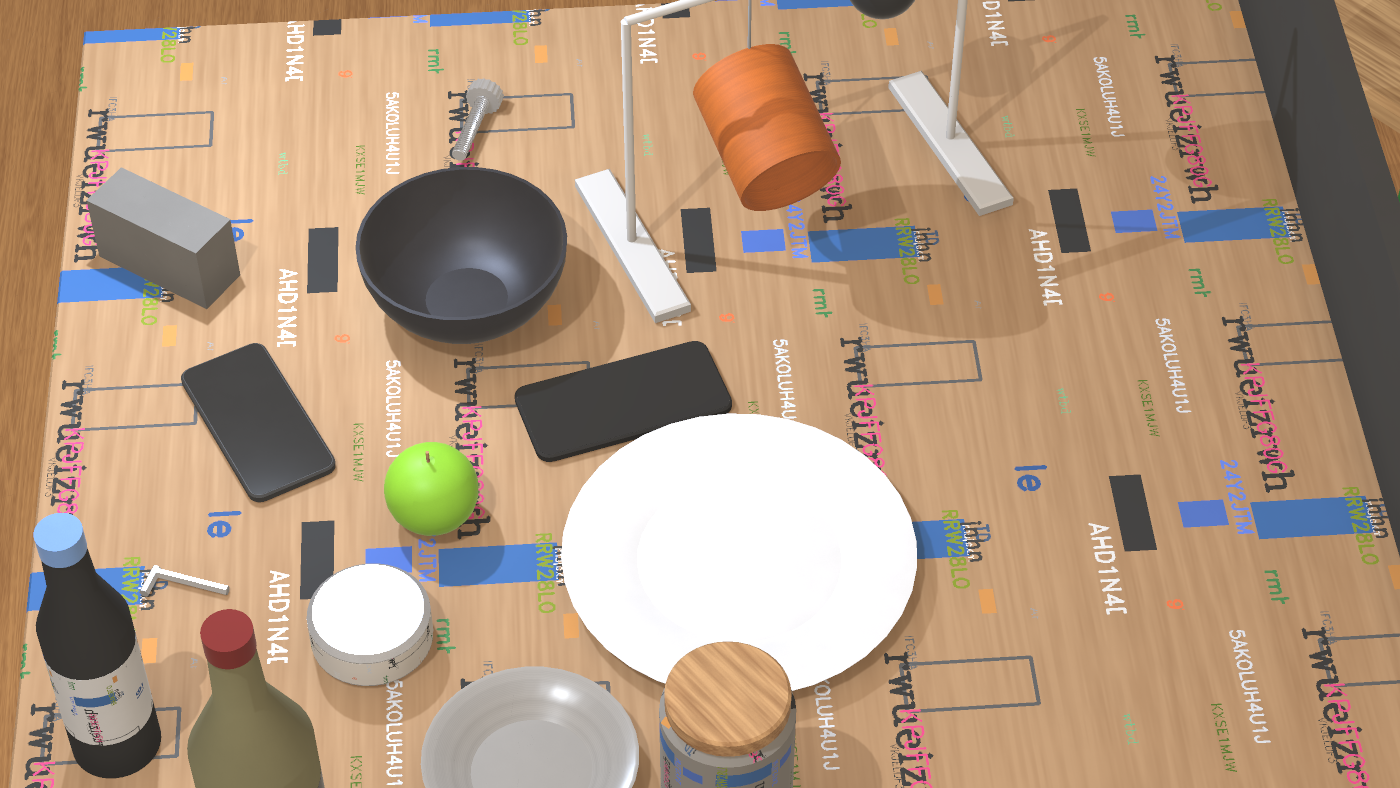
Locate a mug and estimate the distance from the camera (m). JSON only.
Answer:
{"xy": [766, 127], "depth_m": 2.095}

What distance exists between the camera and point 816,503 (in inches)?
81.02

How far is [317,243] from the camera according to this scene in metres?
2.23

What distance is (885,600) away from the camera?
199.2 centimetres

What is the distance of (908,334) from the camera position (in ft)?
7.12

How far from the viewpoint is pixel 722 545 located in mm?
2034

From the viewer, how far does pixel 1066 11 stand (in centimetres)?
240.7

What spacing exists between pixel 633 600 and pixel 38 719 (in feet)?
1.36

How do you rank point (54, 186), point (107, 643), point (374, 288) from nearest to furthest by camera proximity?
point (107, 643), point (374, 288), point (54, 186)

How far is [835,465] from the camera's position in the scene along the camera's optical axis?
6.796 feet

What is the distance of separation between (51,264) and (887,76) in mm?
1185

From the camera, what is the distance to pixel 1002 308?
7.176 ft

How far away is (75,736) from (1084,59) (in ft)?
3.32

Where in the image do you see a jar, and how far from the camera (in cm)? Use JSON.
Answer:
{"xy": [727, 720], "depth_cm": 176.8}

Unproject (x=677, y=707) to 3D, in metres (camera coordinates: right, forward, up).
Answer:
(-0.014, 1.774, -0.195)

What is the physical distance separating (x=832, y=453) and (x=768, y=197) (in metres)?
0.21

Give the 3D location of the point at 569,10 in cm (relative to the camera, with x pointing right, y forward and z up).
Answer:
(-11.0, 240.8, 32.4)

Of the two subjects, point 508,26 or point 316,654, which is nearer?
point 316,654
